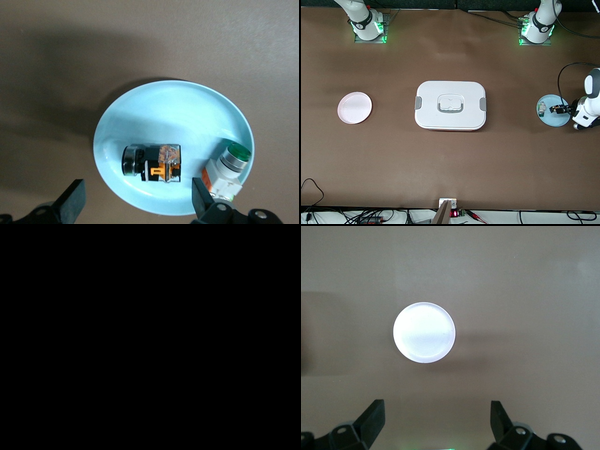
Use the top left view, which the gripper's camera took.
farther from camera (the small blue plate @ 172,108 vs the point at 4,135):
the point at 4,135
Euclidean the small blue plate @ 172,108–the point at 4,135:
23.1 cm
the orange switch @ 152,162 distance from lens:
19.7 cm
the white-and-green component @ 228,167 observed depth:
19.8 cm
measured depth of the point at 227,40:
17.6 cm
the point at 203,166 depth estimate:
23.2 cm
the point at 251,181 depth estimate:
23.8 cm
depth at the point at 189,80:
19.5 cm
